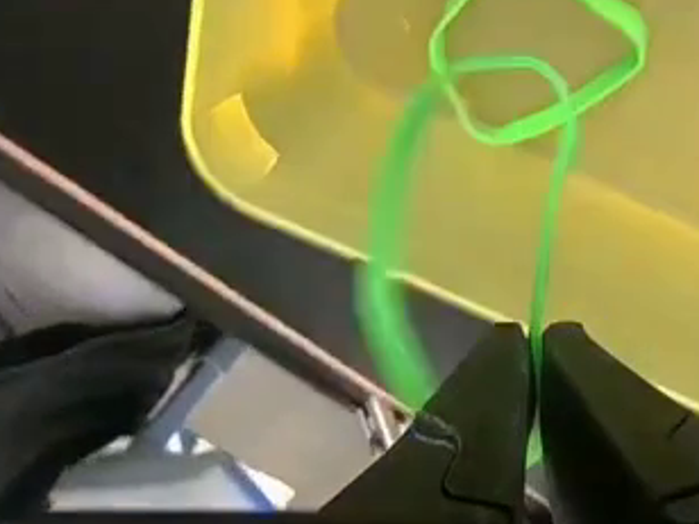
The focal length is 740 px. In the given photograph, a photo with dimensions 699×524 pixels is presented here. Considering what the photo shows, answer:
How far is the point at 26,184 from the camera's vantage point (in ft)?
1.03

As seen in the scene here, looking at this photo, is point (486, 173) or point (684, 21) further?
point (486, 173)

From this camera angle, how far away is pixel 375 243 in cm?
17.8

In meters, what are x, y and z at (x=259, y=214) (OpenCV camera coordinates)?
(-0.019, -0.011, 0.175)

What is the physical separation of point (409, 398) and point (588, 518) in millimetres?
233

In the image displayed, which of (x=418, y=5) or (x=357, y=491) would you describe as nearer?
(x=357, y=491)

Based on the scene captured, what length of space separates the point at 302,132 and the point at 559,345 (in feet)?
0.39

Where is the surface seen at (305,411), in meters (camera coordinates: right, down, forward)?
(-0.018, 0.068, 0.349)

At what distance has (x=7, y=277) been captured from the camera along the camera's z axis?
37.7 centimetres

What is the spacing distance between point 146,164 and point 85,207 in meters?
0.04

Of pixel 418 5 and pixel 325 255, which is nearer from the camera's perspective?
pixel 418 5

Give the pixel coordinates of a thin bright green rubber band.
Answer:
[523, 57]

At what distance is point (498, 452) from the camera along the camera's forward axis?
0.217ft

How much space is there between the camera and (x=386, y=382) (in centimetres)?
30.8

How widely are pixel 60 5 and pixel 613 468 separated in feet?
0.81

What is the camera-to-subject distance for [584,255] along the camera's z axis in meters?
0.19

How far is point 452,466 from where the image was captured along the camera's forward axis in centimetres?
6.4

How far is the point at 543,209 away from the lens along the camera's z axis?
0.20m
